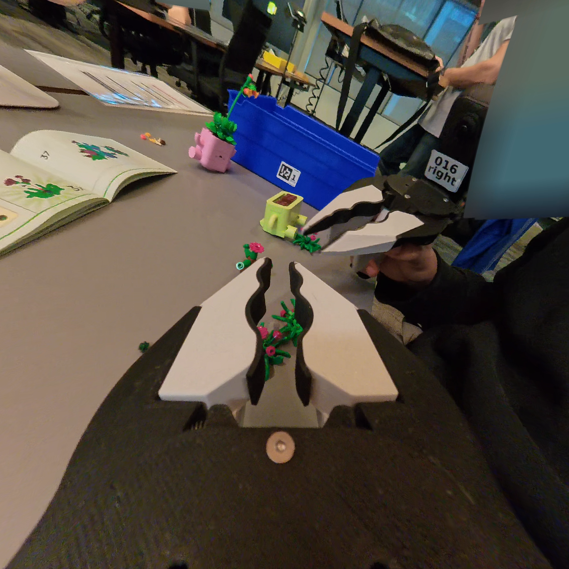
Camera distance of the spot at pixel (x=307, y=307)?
10 cm
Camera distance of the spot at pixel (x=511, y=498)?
14 cm
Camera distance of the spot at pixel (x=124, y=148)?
33 cm
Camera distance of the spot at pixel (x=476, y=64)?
120 cm
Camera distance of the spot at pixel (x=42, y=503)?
11 cm
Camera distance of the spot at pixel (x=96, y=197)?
23 cm
